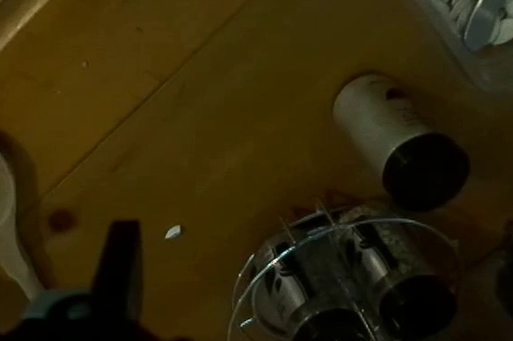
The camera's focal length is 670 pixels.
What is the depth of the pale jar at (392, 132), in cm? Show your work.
Real size ≈ 9.6 cm
Edge pixels: (350, 79), (448, 201)
Apparent size = √((448 - 350)² + (201 - 79)²) = 156 px
Distance = focal length · real size / apparent size = 670 · 9.6 / 156 = 41.2 cm
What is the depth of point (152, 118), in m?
0.405
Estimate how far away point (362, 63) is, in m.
0.417
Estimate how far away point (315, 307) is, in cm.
40.0
